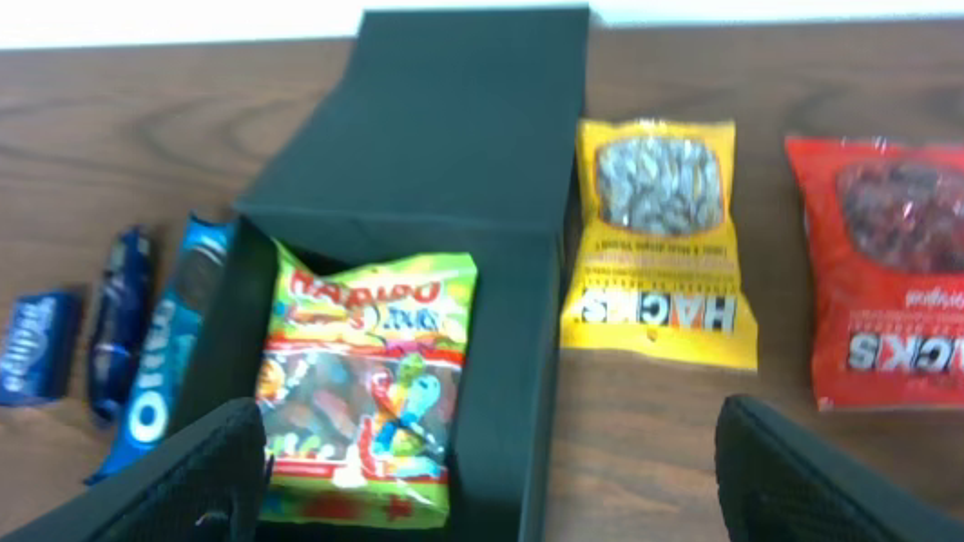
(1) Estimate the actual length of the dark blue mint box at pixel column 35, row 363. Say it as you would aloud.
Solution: Eight centimetres
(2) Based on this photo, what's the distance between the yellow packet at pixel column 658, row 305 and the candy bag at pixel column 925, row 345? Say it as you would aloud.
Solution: Fourteen centimetres
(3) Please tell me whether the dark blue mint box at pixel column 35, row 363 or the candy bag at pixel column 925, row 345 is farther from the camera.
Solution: The dark blue mint box
